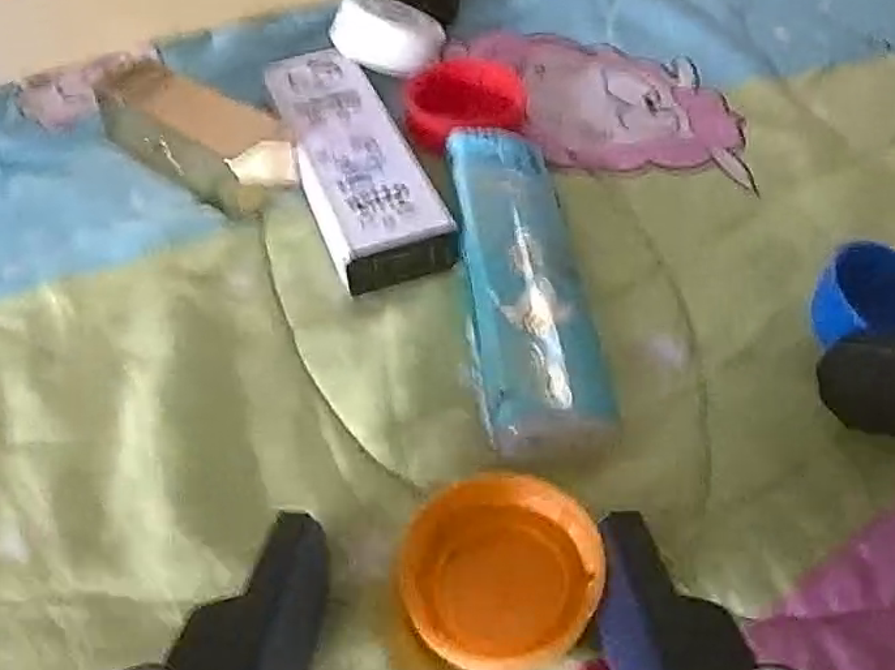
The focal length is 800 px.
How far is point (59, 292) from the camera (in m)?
0.16
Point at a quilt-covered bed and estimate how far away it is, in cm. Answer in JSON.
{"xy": [16, 396], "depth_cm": 13.8}
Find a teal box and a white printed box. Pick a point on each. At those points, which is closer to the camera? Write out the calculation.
Teal box: pixel (532, 305), depth ~ 14.6 cm
White printed box: pixel (369, 174), depth ~ 17.0 cm
Comparison: 14.6 < 17.0
Answer: teal box
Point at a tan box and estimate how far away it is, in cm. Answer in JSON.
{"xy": [193, 136], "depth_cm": 16.7}
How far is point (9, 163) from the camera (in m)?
0.18
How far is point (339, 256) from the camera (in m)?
0.16
